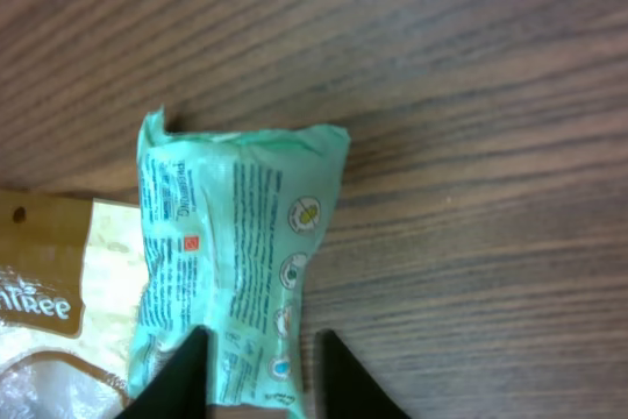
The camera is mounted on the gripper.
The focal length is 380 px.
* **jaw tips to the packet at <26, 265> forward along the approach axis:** 6.7 centimetres
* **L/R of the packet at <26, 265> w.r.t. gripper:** left
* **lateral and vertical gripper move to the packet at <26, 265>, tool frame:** left 11.0 centimetres, down 2.1 centimetres
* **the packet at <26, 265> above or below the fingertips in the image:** above
